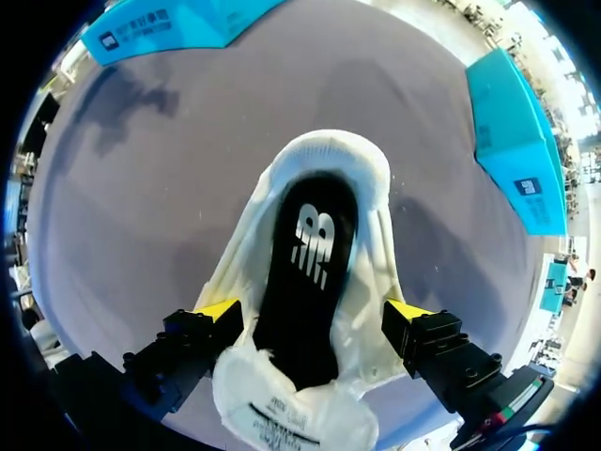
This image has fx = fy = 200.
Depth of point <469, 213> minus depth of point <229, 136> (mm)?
Depth difference is 58mm.
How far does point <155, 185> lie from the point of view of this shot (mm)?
150mm, roughly.
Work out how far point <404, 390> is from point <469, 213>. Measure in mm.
It's about 289mm.
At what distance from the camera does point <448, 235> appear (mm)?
Roughly 213mm from the viewpoint.
